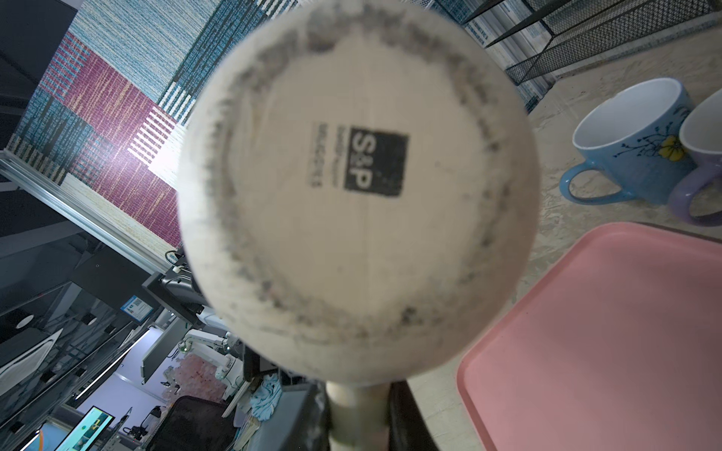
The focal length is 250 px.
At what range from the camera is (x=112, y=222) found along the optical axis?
671 mm

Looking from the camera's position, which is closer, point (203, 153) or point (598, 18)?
point (203, 153)

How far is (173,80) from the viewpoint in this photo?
614 millimetres

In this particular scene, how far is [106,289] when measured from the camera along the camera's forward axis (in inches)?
29.06

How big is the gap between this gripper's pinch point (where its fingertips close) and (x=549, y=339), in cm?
29.3

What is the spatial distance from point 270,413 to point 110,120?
0.850 meters

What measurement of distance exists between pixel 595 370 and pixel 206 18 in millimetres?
885

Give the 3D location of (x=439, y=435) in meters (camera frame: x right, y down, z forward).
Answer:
(0.104, 0.252, 0.320)

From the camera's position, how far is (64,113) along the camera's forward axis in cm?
60.9

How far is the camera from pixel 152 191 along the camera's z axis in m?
0.668

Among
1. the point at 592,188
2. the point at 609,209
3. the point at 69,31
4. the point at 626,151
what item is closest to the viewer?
the point at 626,151

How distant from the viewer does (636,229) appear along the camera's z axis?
0.273 meters

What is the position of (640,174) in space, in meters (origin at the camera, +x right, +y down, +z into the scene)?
(0.285, -0.045, 0.254)

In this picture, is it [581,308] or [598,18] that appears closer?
[581,308]

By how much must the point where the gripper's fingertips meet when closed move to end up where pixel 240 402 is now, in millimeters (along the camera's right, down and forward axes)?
(-400, 529, 775)

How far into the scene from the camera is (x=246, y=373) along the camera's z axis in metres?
0.168

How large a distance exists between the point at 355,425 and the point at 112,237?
0.859m

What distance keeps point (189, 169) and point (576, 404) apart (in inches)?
13.33

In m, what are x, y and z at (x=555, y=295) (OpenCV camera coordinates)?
(0.239, 0.082, 0.305)

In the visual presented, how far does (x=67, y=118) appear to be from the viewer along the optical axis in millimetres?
612

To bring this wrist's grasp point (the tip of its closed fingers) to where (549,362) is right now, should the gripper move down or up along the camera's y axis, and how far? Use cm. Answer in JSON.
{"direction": "down", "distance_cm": 8.9}

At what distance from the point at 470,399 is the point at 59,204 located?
3.150ft

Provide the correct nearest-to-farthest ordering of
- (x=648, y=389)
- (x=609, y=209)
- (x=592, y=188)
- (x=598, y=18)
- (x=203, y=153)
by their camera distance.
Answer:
(x=203, y=153) → (x=648, y=389) → (x=609, y=209) → (x=592, y=188) → (x=598, y=18)

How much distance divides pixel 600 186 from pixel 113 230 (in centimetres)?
102.7

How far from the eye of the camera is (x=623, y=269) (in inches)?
10.43

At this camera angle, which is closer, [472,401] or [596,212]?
[472,401]

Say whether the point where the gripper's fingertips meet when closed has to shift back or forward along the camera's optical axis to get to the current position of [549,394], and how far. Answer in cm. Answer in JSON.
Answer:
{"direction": "forward", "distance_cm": 15.8}
